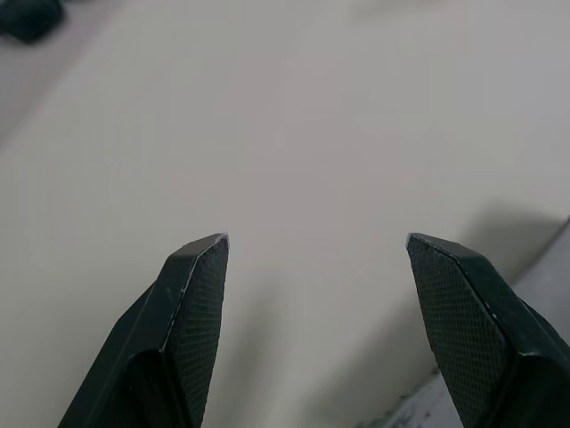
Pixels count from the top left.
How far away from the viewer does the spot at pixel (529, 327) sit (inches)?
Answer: about 2.4 in
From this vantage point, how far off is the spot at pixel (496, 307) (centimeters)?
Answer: about 6.4 cm
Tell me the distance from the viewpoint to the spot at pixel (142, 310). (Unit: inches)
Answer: about 2.5 in
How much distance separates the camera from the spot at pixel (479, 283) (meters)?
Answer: about 0.069 m
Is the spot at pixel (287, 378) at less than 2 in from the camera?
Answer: no
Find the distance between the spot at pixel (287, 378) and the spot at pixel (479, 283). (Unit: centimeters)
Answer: about 10.8 cm
